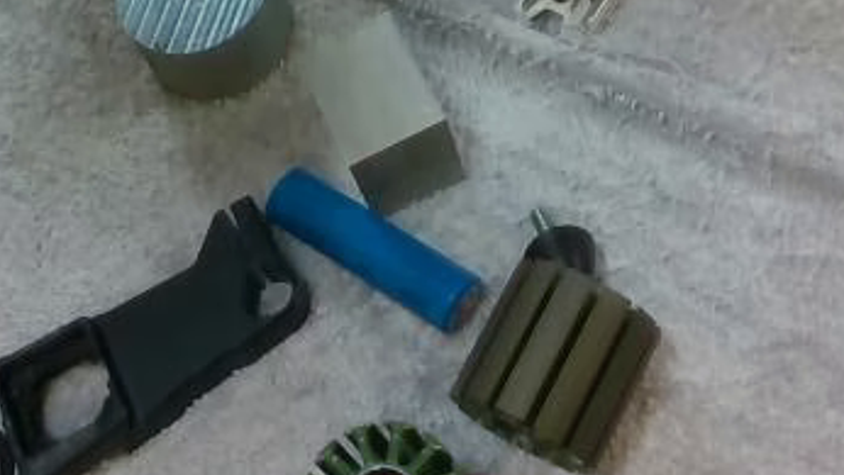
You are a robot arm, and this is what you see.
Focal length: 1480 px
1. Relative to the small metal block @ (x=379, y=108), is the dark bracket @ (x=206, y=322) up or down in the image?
Down.
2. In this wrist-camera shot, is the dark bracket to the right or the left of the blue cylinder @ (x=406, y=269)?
Left.
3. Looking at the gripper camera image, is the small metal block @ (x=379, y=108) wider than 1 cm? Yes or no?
Yes.
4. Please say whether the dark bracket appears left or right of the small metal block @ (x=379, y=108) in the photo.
Left.
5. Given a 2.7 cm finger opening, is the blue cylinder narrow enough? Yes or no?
Yes.
